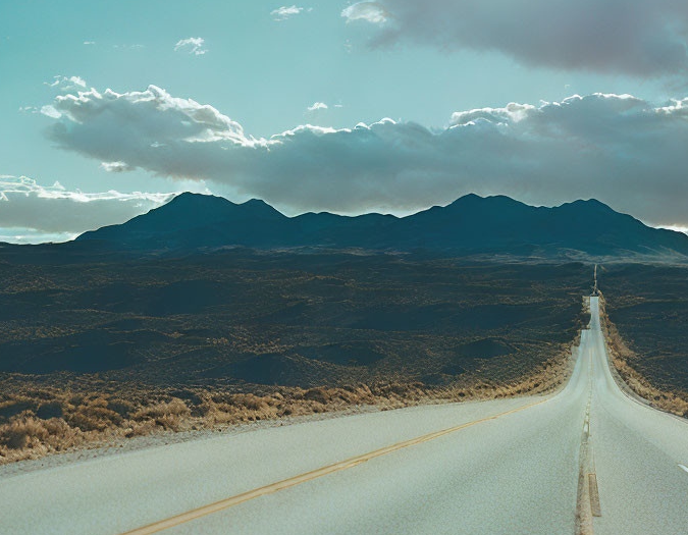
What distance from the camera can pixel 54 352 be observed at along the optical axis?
64.1 meters

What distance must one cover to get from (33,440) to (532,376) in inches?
1888

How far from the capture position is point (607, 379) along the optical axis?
55.6 meters

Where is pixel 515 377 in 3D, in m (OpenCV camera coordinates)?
(14.25, 9.20, 57.45)

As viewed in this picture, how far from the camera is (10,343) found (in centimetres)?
6791

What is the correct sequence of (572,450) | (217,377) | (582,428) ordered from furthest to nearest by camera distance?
(217,377)
(582,428)
(572,450)

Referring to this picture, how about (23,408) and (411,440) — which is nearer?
(411,440)

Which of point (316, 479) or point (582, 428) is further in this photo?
point (582, 428)

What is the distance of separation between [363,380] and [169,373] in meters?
14.5

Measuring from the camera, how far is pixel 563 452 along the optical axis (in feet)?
46.9

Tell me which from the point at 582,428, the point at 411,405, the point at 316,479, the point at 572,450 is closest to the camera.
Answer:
the point at 316,479

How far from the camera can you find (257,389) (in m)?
45.3

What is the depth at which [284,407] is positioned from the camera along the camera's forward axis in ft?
78.1

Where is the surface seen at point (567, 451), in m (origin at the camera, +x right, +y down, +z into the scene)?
(4.76, 3.95, 14.51)

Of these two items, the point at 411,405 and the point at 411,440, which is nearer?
the point at 411,440

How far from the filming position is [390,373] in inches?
2349

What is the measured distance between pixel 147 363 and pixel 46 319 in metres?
29.9

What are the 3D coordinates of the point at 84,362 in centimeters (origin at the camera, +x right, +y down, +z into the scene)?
(-2114, 804, 6144)

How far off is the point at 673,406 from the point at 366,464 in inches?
1234

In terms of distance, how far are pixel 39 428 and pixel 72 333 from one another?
6036 cm

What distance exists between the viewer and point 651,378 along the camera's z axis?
59.5 m

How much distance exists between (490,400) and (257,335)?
142ft

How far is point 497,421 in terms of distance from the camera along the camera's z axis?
2109 centimetres
